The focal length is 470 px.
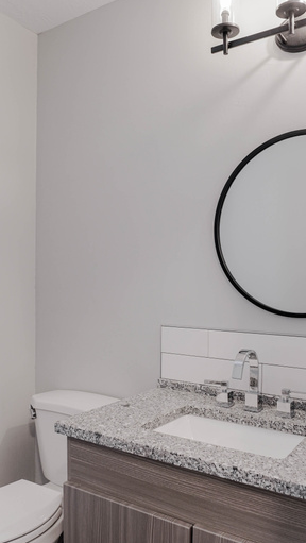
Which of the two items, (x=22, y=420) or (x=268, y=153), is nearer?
(x=268, y=153)

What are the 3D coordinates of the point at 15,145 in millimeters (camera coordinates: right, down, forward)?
(-629, -576, 2157)

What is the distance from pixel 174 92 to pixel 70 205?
26.3 inches

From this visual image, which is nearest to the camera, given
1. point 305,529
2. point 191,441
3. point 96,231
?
point 305,529

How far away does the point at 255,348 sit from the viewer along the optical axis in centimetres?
158

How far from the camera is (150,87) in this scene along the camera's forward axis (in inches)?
74.3

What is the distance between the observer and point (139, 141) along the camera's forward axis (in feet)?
6.25

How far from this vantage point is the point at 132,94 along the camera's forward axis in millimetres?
1937

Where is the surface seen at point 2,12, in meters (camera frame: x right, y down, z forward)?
(-0.66, -1.13, 2.09)

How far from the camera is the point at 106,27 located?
2025 millimetres

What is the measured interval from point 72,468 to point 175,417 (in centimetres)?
36

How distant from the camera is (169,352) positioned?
1.79 meters

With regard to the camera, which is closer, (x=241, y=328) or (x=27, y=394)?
(x=241, y=328)

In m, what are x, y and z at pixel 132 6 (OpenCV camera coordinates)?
(-0.08, -1.08, 1.95)

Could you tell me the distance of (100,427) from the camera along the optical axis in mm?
1278

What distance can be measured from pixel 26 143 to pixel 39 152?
0.24 ft

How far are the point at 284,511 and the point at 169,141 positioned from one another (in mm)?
1341

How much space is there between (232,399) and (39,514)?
29.4 inches

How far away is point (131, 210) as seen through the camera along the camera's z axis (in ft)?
6.29

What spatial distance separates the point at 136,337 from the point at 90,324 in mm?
250

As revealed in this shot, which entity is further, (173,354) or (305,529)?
(173,354)

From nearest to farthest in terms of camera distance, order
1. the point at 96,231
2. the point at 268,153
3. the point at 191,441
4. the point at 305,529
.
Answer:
1. the point at 305,529
2. the point at 191,441
3. the point at 268,153
4. the point at 96,231

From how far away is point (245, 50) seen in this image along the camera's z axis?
5.44 ft
